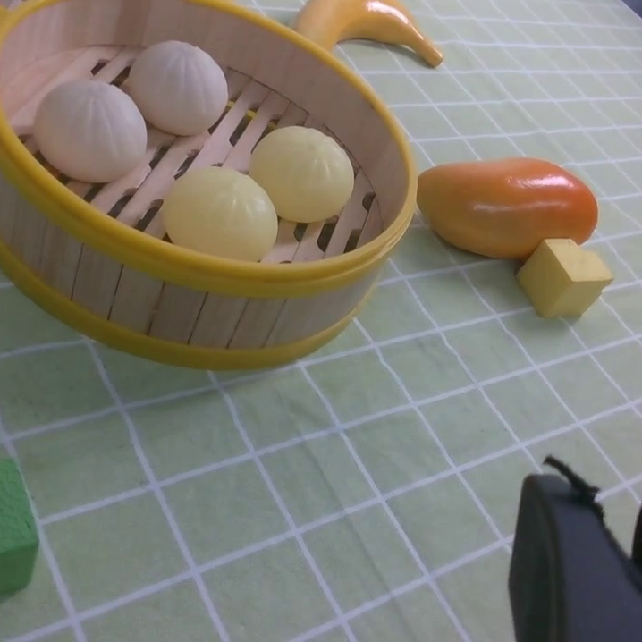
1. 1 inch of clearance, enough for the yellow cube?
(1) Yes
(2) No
2
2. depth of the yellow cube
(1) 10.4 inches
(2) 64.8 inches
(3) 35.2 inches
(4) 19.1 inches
4
